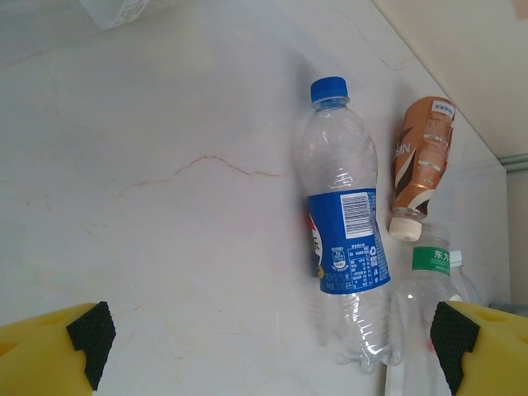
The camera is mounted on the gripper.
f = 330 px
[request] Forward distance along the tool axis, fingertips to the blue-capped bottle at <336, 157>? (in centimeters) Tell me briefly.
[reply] Approx. 16.7 cm.
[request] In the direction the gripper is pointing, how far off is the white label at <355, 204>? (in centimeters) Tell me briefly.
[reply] About 14.7 cm along the axis.
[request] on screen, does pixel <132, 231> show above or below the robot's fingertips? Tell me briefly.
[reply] In the photo, pixel <132, 231> is above the robot's fingertips.
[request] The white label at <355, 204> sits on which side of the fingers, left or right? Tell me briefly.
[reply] Right.
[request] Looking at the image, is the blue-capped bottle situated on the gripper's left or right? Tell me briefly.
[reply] Looks like right.
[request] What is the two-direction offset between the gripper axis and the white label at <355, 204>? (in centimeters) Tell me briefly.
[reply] It's 6.5 cm right and 3.7 cm down.
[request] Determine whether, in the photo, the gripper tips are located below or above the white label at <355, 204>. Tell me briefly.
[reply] In the photo, the gripper tips are below the white label at <355, 204>.
